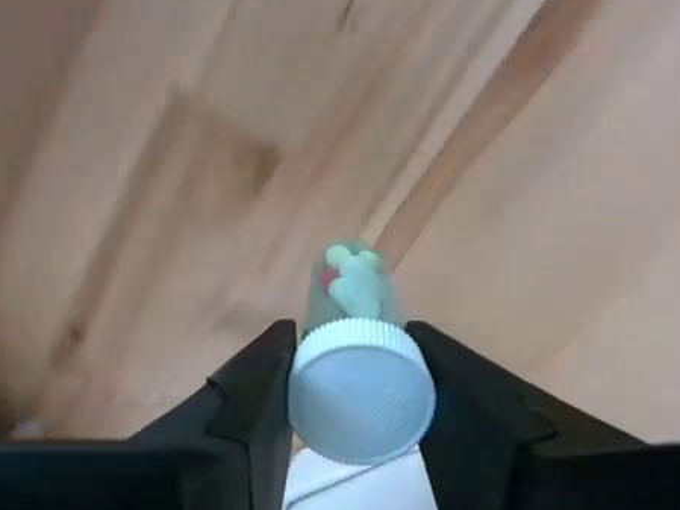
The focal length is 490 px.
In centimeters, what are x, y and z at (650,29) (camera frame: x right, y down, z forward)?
(9.5, -7.0, 15.6)

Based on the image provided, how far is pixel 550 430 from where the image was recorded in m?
0.062

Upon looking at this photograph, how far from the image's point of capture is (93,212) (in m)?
0.171

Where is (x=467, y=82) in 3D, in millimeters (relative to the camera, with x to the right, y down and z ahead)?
(40, -55, 160)

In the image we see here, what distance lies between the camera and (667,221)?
0.583 ft

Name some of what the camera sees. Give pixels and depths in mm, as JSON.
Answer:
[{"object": "white cap", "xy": [359, 392], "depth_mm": 81}]

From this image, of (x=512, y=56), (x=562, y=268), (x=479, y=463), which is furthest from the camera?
(x=562, y=268)

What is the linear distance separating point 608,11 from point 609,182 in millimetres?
54

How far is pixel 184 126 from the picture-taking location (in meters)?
0.162

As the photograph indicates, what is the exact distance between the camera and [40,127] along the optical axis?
0.160 metres

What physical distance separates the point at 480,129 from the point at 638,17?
0.182ft

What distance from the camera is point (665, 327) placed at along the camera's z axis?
0.631 ft

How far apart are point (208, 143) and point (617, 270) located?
6.03 inches

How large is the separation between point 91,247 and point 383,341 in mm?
138

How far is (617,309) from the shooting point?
189mm

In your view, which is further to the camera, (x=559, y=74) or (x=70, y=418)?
(x=70, y=418)

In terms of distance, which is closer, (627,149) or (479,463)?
(479,463)

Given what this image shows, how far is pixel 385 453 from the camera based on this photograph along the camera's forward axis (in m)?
0.084
